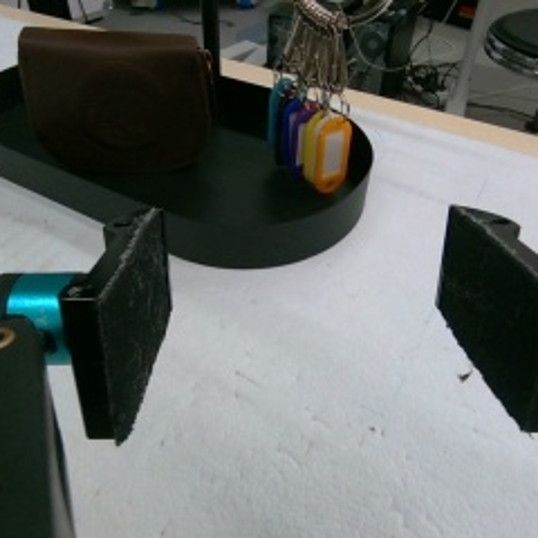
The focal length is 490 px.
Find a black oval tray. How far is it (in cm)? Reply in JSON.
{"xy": [223, 196], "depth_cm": 30.7}
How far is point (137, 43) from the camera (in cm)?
27.1
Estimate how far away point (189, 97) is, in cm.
28.5
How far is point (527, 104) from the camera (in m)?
1.821
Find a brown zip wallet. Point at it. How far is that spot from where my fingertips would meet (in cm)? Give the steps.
Where the fingertips would meet: pixel (305, 296), depth ~ 11.2 cm
Brown zip wallet: pixel (117, 84), depth ~ 27.5 cm
Forward = object depth - fingertip depth = 27.5 - 11.2 = 16.3 cm
Right of the fingertips ~ -9.3 cm
Down from the fingertips ~ -11.1 cm
Straight-line distance = sqrt(forward**2 + right**2 + down**2) = sqrt(16.3**2 + (-9.3)**2 + (-11.1)**2) = 21.8 cm
